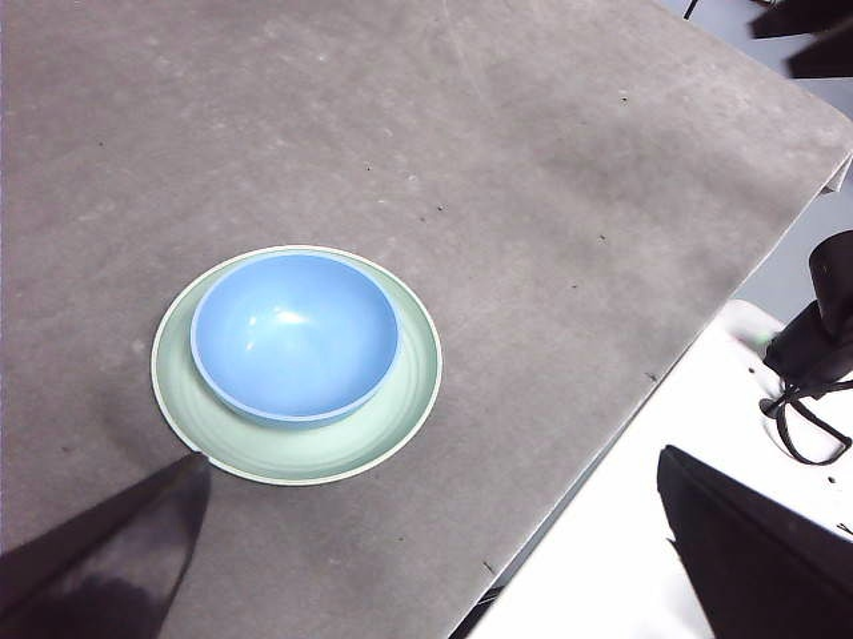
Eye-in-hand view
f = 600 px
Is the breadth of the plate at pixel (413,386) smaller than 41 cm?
Yes.

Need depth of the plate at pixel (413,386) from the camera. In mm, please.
448 mm.

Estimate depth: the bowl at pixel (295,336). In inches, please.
18.4 in.

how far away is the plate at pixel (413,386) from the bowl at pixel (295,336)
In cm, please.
10.1 cm.

